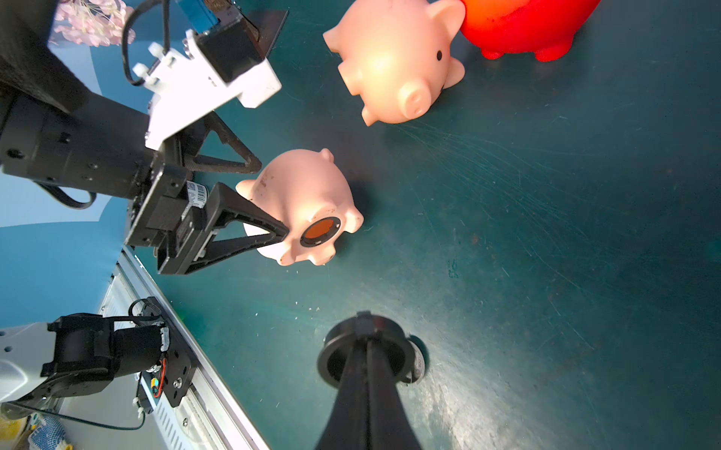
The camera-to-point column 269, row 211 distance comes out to 24 cm.
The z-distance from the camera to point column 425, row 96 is 23 cm.
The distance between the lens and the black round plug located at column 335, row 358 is 9 cm.
